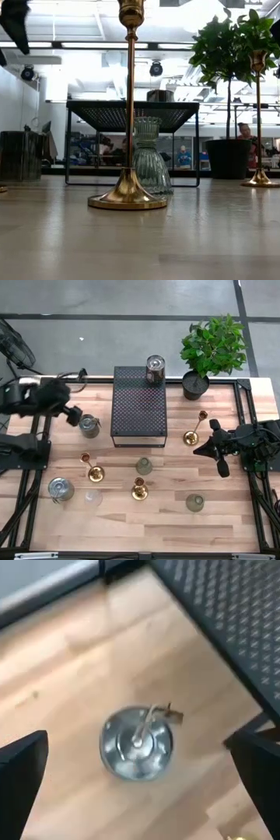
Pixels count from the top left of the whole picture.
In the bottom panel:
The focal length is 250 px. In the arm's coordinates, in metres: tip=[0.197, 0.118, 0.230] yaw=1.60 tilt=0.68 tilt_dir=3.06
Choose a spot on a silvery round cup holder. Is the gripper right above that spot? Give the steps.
Silvery round cup holder: at (136, 744)
Going straight down, the gripper lands at: (107, 776)
Gap right in the image ≈ 0.031 m
Gap up in the image ≈ 0.034 m
Image right, in the arm's axes = (cos(yaw), sin(yaw)) = (cos(1.60), sin(1.60)) = (-0.029, 1.000)
Image up, in the arm's axes = (-sin(yaw), cos(yaw)) = (-1.000, -0.029)
Move = gap right * image right + gap up * image up = 0.031 * (-0.029, 1.000) + 0.034 * (-1.000, -0.029) = (-0.035, 0.030) m
Target = tip + move = (0.197, 0.118) + (-0.035, 0.030) = (0.162, 0.148) m
Length of the move = sqrt((-0.035)^2 + 0.030^2) = 0.046 m
Lined up (within 0.02 m)? 0.046 >= 0.02, so no
